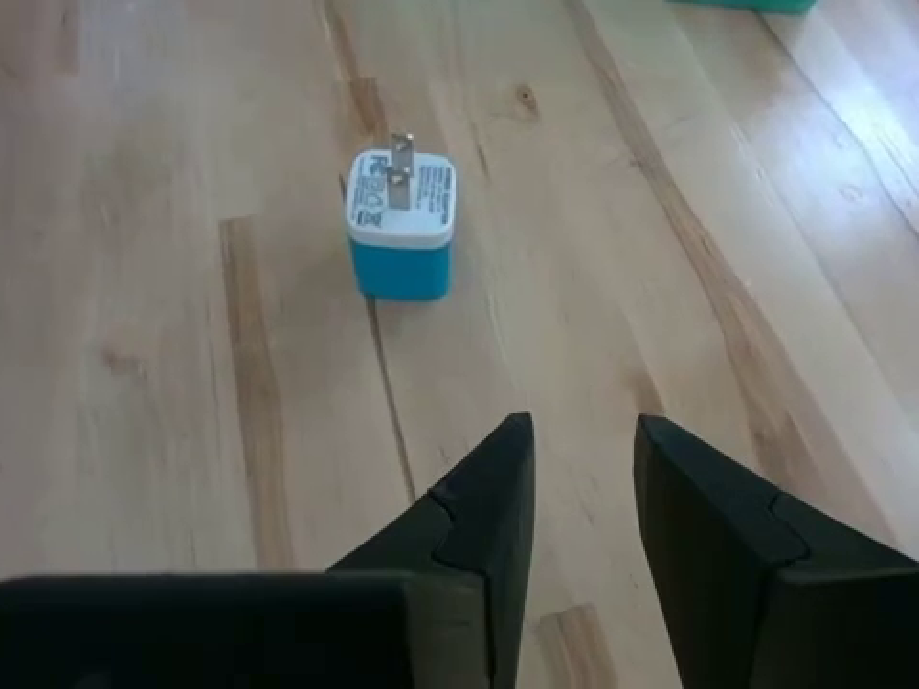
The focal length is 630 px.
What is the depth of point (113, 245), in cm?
21.0
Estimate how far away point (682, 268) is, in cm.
24.0
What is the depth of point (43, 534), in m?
0.166
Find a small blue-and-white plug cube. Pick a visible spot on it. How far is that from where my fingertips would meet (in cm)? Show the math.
Where the fingertips would meet: pixel (599, 452), depth ≈ 10.9 cm
Small blue-and-white plug cube: pixel (399, 226), depth ≈ 18.4 cm
Ahead = object depth − fingertip depth = 18.4 − 10.9 = 7.5 cm
Right of the fingertips ≈ -5.2 cm
Down from the fingertips ≈ -5.4 cm
Straight-line distance = √(ahead² + right² + down²) = √(7.5² + (-5.2)² + (-5.4)²) = 10.6 cm
